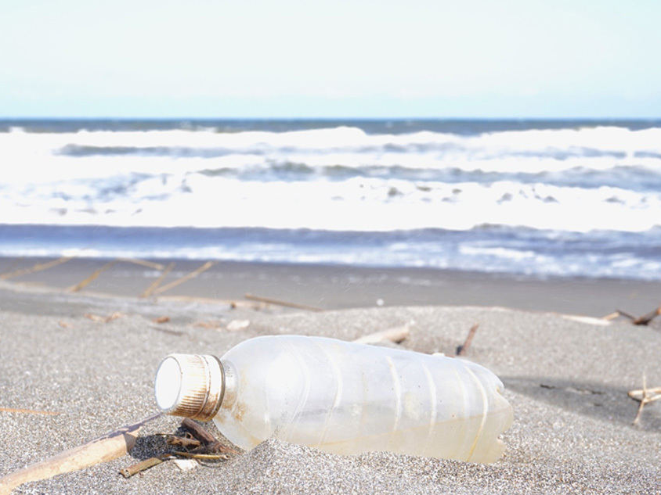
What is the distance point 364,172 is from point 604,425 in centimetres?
1241

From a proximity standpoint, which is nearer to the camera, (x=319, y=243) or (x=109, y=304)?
(x=109, y=304)

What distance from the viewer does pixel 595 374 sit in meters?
3.55

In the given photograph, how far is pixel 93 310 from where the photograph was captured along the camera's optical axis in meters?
4.55

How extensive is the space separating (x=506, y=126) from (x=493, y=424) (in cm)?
3425

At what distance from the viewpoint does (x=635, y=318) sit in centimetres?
473

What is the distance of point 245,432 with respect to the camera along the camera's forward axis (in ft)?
5.43

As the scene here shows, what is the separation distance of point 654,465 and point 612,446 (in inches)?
7.1

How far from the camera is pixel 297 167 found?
15.5 metres

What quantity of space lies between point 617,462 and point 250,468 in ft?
3.88

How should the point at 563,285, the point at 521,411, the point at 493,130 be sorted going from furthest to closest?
the point at 493,130, the point at 563,285, the point at 521,411

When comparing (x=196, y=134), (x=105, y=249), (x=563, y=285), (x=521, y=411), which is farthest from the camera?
(x=196, y=134)

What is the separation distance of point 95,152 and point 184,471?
1772 centimetres

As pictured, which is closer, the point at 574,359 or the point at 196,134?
the point at 574,359

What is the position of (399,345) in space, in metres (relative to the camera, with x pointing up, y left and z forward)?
(-0.53, -0.37, 3.77)

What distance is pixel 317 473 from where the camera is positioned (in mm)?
1576

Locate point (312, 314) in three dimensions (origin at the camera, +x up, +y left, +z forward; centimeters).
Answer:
(-42, 11, 430)

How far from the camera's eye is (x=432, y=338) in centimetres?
397

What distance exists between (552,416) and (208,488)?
4.84 feet

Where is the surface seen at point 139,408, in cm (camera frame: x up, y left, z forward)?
(-50, 60, 216)

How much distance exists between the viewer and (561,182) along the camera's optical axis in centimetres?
1367

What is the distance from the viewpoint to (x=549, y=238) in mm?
8736

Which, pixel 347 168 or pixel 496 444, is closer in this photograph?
pixel 496 444
